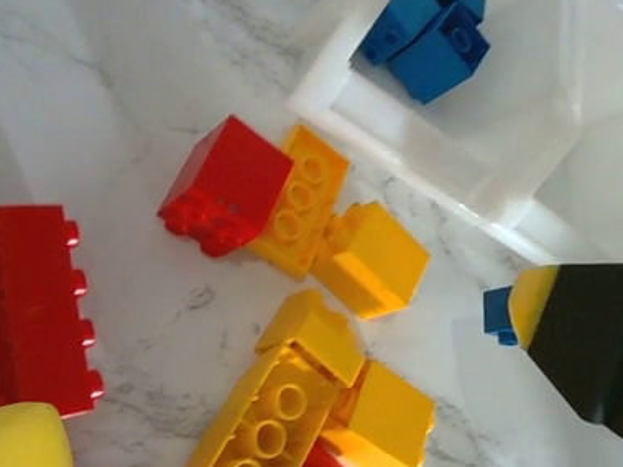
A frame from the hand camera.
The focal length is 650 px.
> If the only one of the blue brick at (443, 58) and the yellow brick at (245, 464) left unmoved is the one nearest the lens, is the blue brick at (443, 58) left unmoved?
no
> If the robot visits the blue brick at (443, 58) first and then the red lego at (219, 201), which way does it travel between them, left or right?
left
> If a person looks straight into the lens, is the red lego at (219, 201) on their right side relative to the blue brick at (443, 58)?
yes
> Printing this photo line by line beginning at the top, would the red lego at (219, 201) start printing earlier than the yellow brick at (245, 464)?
yes
